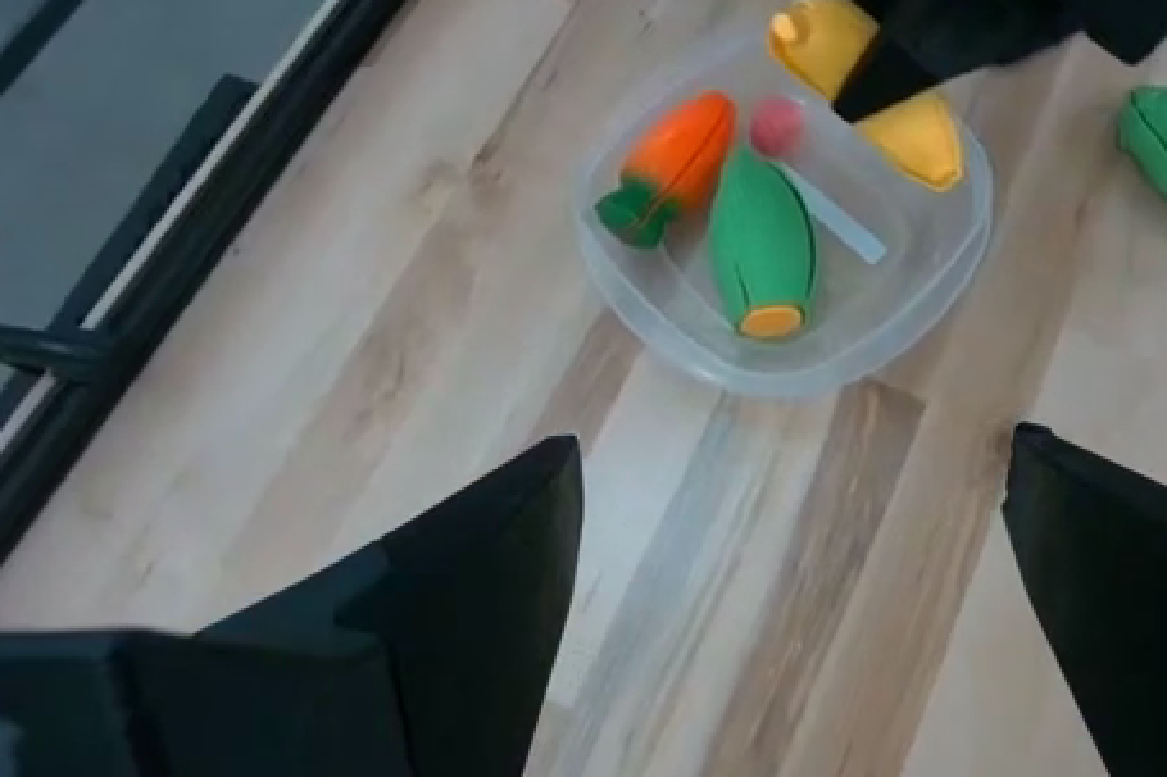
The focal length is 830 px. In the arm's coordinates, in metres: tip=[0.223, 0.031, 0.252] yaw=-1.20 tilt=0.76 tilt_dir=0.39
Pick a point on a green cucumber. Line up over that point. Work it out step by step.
Green cucumber: pixel (760, 244)
Where the gripper would land: (752, 619)
Gap right in the picture ≈ 0.006 m
Gap up in the picture ≈ 0.150 m
Picture right, in the arm's axes = (cos(yaw), sin(yaw)) = (cos(-1.20), sin(-1.20)) = (0.362, -0.932)
Picture up, in the arm's axes = (-sin(yaw), cos(yaw)) = (0.932, 0.362)
Move = gap right × picture right + gap up × picture up = 0.006 × (0.362, -0.932) + 0.150 × (0.932, 0.362) = (0.142, 0.049) m
Goal = tip + move = (0.223, 0.031) + (0.142, 0.049) = (0.365, 0.080) m
Distance to move = √(0.142² + 0.049²) = 0.150 m
Lined up already (within 0.02 m)? 0.150 ≥ 0.02, so no
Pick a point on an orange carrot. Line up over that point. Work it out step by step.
Orange carrot: pixel (680, 160)
Where the gripper would land: (752, 619)
Gap right in the picture ≈ -0.030 m
Gap up in the picture ≈ 0.199 m
Picture right, in the arm's axes = (cos(yaw), sin(yaw)) = (cos(-1.20), sin(-1.20)) = (0.362, -0.932)
Picture up, in the arm's axes = (-sin(yaw), cos(yaw)) = (0.932, 0.362)
Move = gap right × picture right + gap up × picture up = -0.030 × (0.362, -0.932) + 0.199 × (0.932, 0.362) = (0.175, 0.100) m
Goal = tip + move = (0.223, 0.031) + (0.175, 0.100) = (0.398, 0.131) m
Distance to move = √(0.175² + 0.100²) = 0.202 m
Lined up already (within 0.02 m)? 0.202 ≥ 0.02, so no
